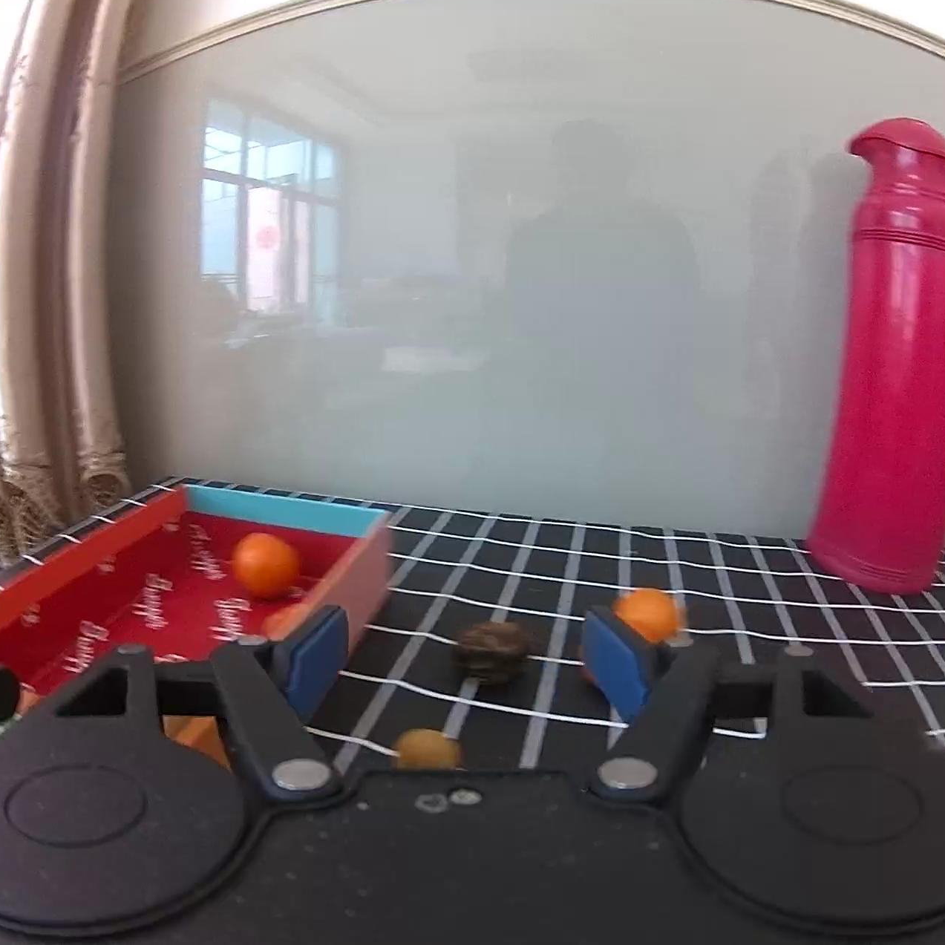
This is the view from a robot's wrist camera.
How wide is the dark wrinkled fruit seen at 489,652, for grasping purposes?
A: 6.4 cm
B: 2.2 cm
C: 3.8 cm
C
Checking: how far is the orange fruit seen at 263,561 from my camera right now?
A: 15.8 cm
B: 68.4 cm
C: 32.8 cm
C
